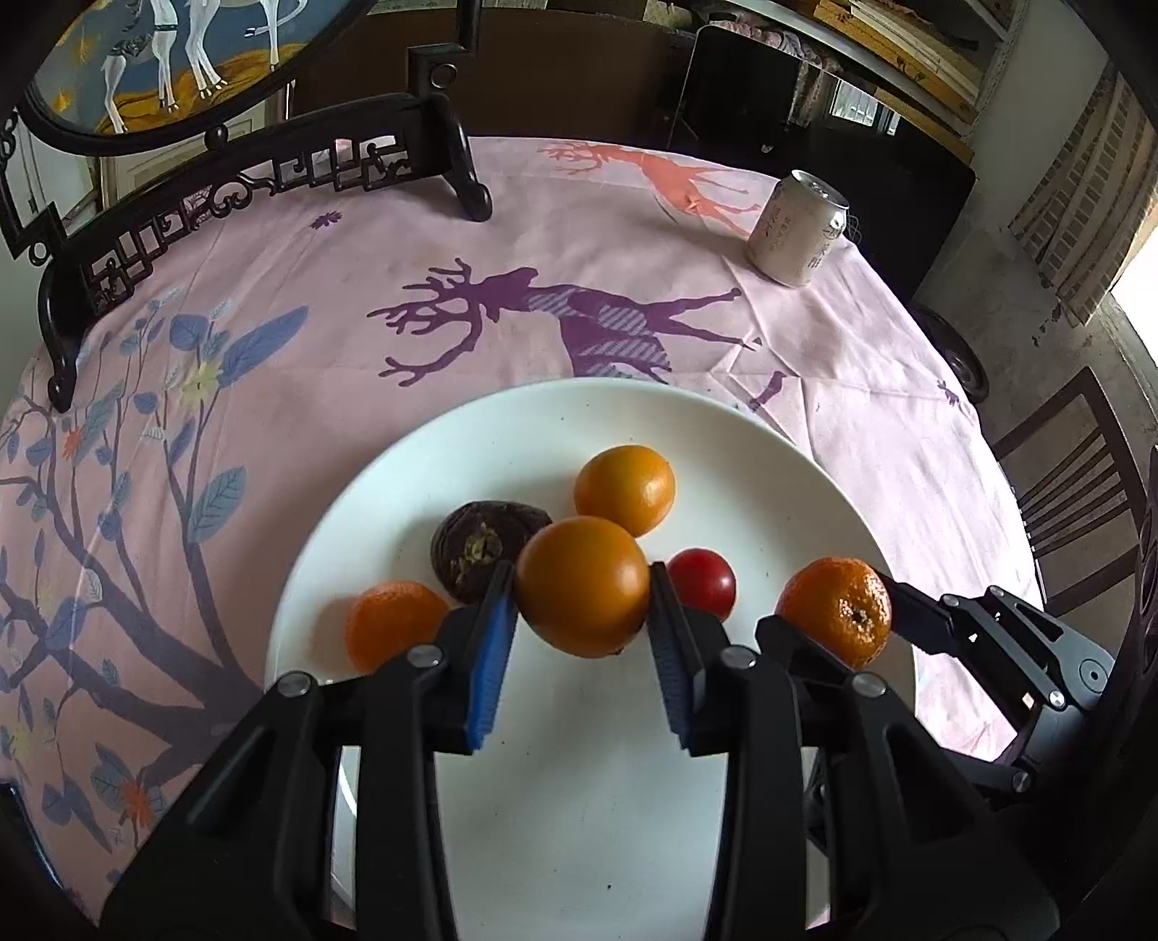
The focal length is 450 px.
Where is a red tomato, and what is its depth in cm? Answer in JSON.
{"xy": [701, 576], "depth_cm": 15.2}
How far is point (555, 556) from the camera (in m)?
0.106
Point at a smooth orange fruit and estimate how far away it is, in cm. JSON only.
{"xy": [580, 573], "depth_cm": 10.3}
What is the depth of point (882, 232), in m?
0.938
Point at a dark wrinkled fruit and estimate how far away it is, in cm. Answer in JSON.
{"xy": [480, 534], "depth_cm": 15.0}
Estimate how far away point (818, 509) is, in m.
0.184
